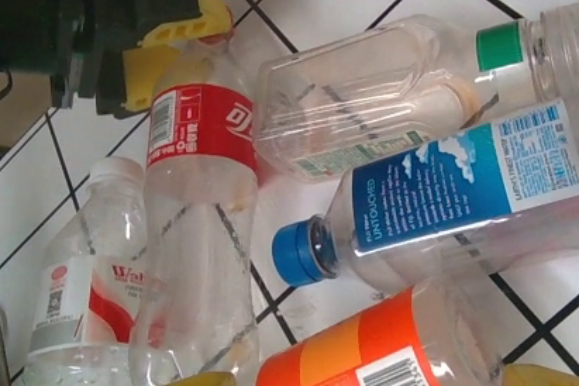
- Which would hide a smaller part of the camera image when carried close to the lens, the blue-labelled bottle at (554, 179) or the cap at (293, 259)?
- the cap
- After releasing the cap at (293, 259), which way in the camera image should the wrist move to get to the blue-labelled bottle at (554, 179), left or right?
- right
- After a quarter turn clockwise of the image, which of the blue-labelled bottle at (554, 179) or the cap at (293, 259) lies closer to the right edge?
- the blue-labelled bottle
- After applying np.flipud to the image, which would appear higher, the blue-labelled bottle at (554, 179) or the cap at (293, 259)?
- the cap
- A case fits the blue-labelled bottle at (554, 179) snugly. Would there be room to spare if the cap at (293, 259) were put in it instead?
- yes
